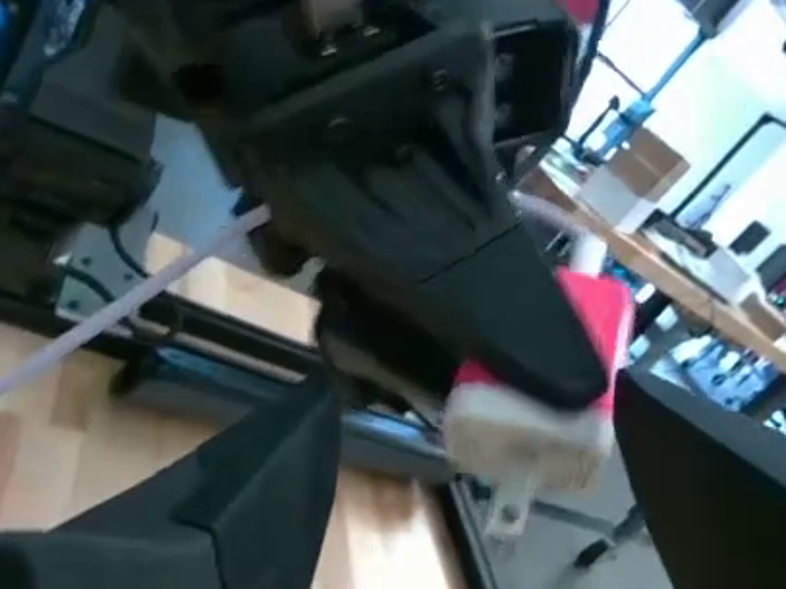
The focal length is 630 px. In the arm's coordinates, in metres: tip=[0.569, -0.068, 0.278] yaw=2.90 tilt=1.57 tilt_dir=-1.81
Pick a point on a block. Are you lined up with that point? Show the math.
Block: at (530, 441)
Going straight down, the gripper lands: below the picture
Offset right in the picture ≈ 0.011 m
Offset up in the picture ≈ 0.005 m
Picture right, in the arm's axes = (cos(yaw), sin(yaw)) = (cos(2.90), sin(2.90)) = (-0.971, 0.239)
Picture up, in the arm's axes = (-sin(yaw), cos(yaw)) = (-0.239, -0.971)
Move = offset right * picture right + offset up * picture up = 0.011 * (-0.971, 0.239) + 0.005 * (-0.239, -0.971) = (-0.012, -0.002) m
Target = tip + move = (0.569, -0.068) + (-0.012, -0.002) = (0.557, -0.070) m
Distance to move = sqrt((-0.012)^2 + (-0.002)^2) = 0.012 m
Lined up (within 0.02 m)? 0.012 < 0.02, so yes
